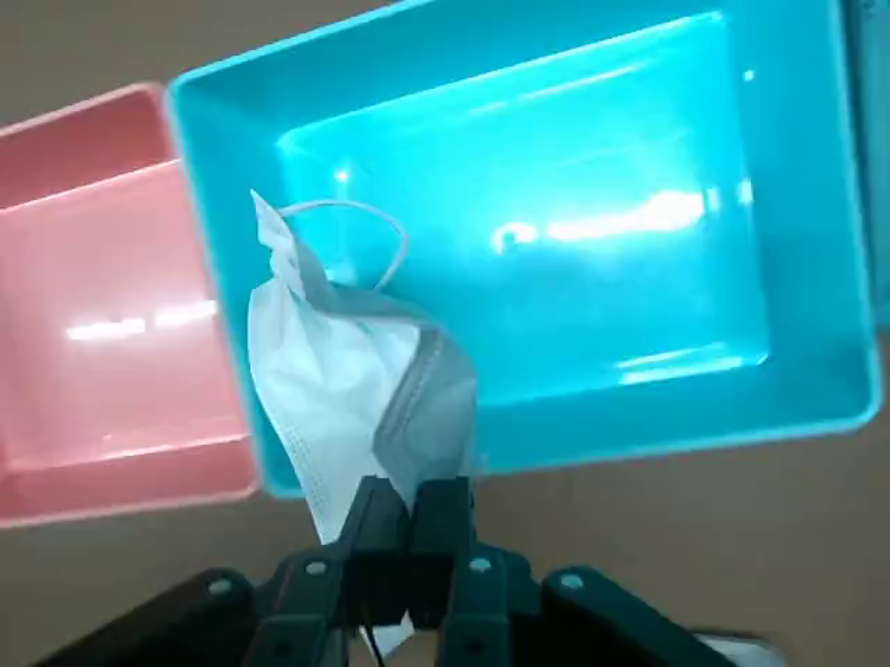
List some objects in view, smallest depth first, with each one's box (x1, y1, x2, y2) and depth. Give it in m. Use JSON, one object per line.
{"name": "blue plastic bin", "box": [171, 0, 880, 496], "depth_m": 0.349}
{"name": "pink plastic bin", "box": [0, 85, 257, 525], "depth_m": 0.444}

